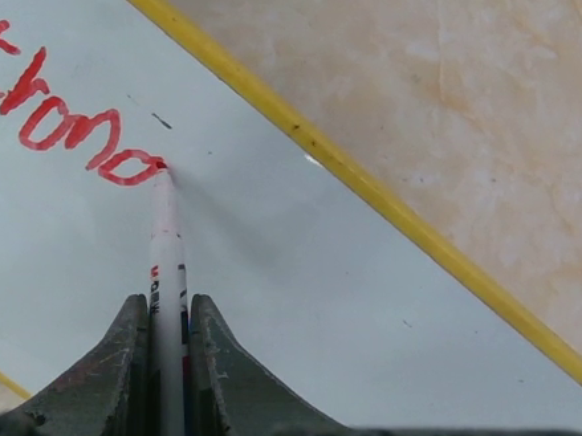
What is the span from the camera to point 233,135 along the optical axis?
0.17 m

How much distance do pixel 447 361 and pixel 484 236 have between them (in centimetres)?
21.3

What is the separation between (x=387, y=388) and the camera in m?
0.23

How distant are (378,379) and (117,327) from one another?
0.14m

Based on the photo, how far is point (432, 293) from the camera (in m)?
0.19

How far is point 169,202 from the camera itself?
0.17m

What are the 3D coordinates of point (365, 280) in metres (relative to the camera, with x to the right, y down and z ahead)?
(0.023, 0.020, 0.195)

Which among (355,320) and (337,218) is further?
(355,320)

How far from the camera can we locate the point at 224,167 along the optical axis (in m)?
0.18

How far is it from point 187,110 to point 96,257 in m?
0.08

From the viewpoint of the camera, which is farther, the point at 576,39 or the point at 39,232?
the point at 576,39

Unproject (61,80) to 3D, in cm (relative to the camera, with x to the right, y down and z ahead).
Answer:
(-7.1, -4.3, 16.9)

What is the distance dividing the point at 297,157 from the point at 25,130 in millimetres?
93

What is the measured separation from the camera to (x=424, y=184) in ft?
1.29

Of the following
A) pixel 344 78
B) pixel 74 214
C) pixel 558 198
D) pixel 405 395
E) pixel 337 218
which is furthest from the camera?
pixel 558 198

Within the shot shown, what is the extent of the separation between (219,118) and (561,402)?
0.15 m

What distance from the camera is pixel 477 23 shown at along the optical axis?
411 mm

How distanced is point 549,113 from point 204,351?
0.40 meters

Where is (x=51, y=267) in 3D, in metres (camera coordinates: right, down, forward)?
(-0.099, 0.020, 0.223)

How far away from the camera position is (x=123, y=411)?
0.234ft

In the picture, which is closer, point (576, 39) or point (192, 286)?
point (192, 286)

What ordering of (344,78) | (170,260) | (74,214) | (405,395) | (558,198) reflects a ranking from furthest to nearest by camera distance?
(558,198), (344,78), (405,395), (74,214), (170,260)

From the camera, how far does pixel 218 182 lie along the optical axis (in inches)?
7.11
